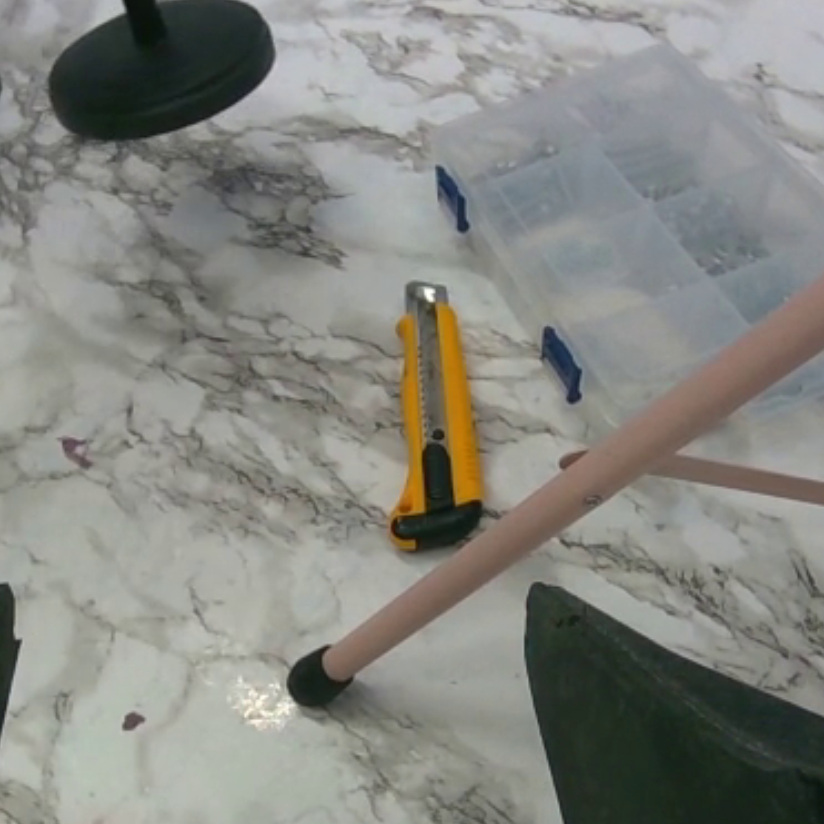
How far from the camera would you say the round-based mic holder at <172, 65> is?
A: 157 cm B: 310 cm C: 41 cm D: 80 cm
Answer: C
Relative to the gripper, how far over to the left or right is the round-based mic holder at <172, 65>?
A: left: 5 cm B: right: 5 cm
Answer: A
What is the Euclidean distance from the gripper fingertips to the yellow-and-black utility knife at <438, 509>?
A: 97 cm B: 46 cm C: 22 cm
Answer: C
